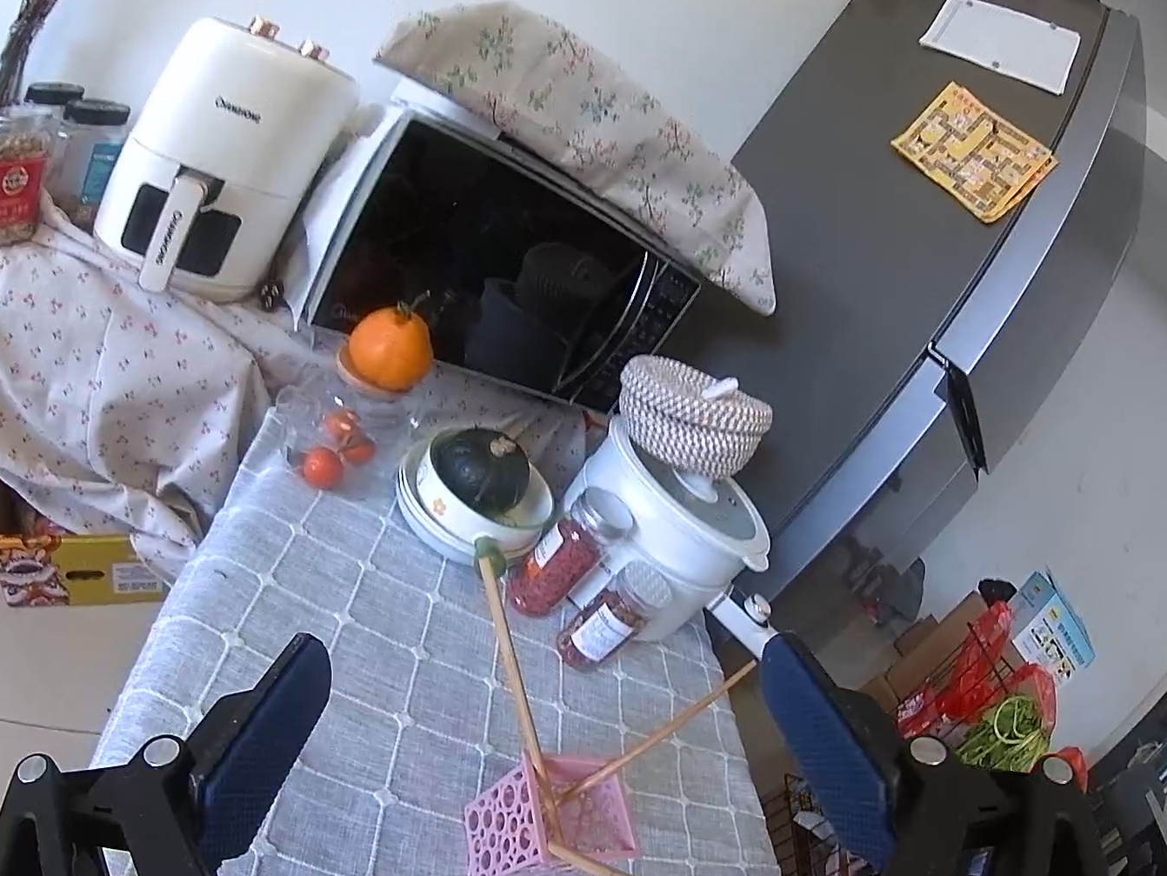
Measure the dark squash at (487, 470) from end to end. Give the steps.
Physical size: about 9.9 cm
Edge pixels: (455, 432), (515, 504)
Size in the image = sqrt((515 - 455)^2 + (504 - 432)^2) = 94 px
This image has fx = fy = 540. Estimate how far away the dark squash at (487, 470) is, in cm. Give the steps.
Depth = focal length * physical size / size in the image = 540 * 9.9 / 94 = 56.9 cm
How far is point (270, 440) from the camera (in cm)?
52.2
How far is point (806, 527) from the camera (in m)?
0.709
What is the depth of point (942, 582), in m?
2.222
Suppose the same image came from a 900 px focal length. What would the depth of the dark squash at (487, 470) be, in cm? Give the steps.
Depth = focal length * physical size / size in the image = 900 * 9.9 / 94 = 94.8 cm
